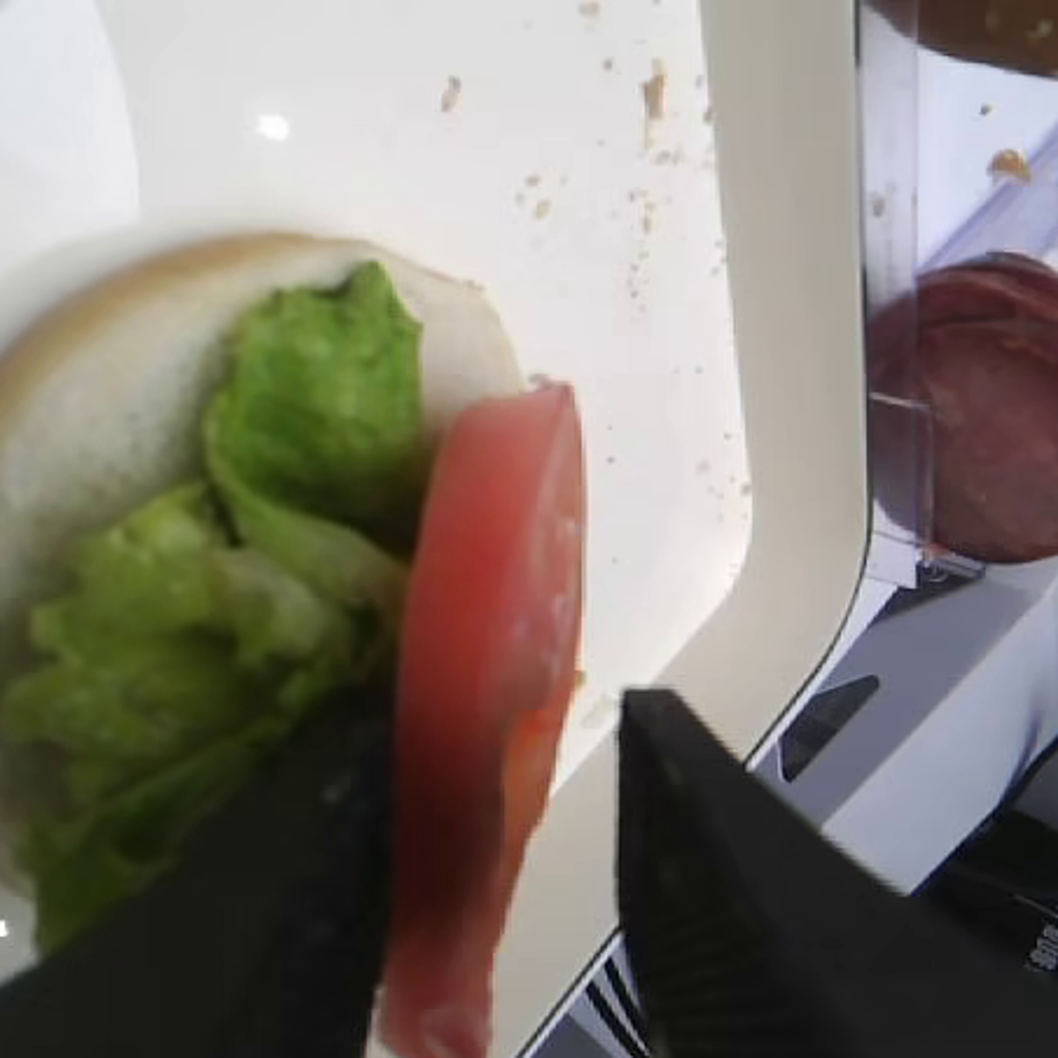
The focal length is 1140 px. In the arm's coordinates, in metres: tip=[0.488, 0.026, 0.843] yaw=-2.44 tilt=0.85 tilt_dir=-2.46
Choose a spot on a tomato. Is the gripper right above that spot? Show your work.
Tomato: at (491, 620)
Going straight down, the gripper lands at: (208, 617)
Error right in the picture ≈ -0.007 m, after correcting for the viewing angle (in raw pixels, the point is right of the landing spot)
Error up in the picture ≈ 0.021 m
Picture right, in the arm's axes = (cos(yaw), sin(yaw)) = (cos(-2.44), sin(-2.44)) = (-0.764, -0.645)
Picture up, in the arm's axes = (-sin(yaw), cos(yaw)) = (0.645, -0.764)
Move = error right * picture right + error up * picture up = -0.007 * (-0.764, -0.645) + 0.021 * (0.645, -0.764) = (0.019, -0.012) m
New position = tip + move = (0.488, 0.026) + (0.019, -0.012) = (0.507, 0.014) m
Length of the move = sqrt(0.019^2 + (-0.012)^2) = 0.022 m
Lined up (within 0.02 m)? 0.022 >= 0.02, so no
